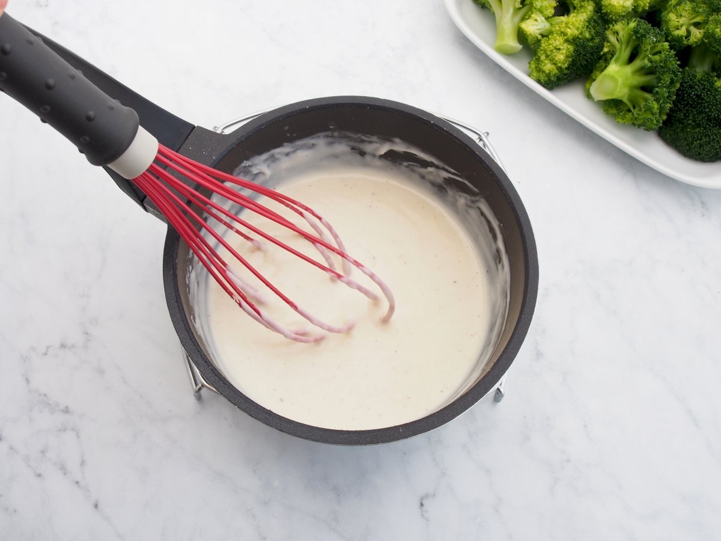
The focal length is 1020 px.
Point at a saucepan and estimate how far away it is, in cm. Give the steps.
Pixel: (301, 127)
Opposite edges: (31, 30), (532, 311)
Apparent size = √((532 - 31)² + (311 - 30)²) = 574 px
Real size ≈ 28.0 cm
Distance = focal length · real size / apparent size = 1020 · 28.0 / 574 = 49.8 cm
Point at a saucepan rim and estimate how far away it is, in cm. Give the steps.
Pixel: (368, 433)
Opposite edges: (194, 367), (523, 208)
Apparent size = √((523 - 194)² + (367 - 208)²) = 365 px
Real size ≈ 16.7 cm
Distance = focal length · real size / apparent size = 1020 · 16.7 / 365 = 46.7 cm
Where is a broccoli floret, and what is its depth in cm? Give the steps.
Pixel: (635, 75)
Opposite edges: (632, 18), (639, 127)
Apparent size = √((639 - 632)² + (127 - 18)²) = 109 px
Real size ≈ 6.0 cm
Distance = focal length · real size / apparent size = 1020 · 6.0 / 109 = 56.1 cm
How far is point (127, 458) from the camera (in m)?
0.535
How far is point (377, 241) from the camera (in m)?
0.548
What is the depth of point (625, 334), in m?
0.566
